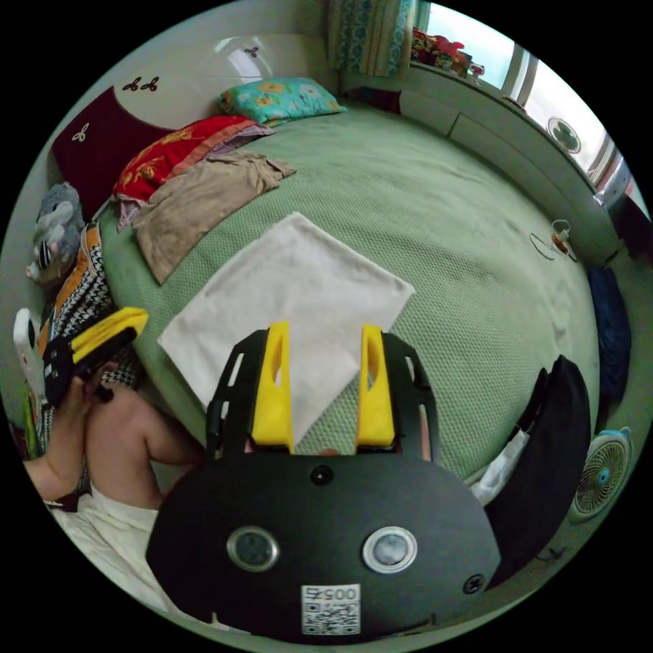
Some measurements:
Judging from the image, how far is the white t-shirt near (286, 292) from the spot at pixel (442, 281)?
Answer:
It comes to 29.9cm.
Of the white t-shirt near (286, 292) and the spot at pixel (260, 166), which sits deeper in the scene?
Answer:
Probably the spot at pixel (260, 166).
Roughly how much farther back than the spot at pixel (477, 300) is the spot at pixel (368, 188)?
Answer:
The spot at pixel (368, 188) is farther by 8.1cm.
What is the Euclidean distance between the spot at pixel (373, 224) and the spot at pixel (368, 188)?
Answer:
Estimated: 14.4cm.
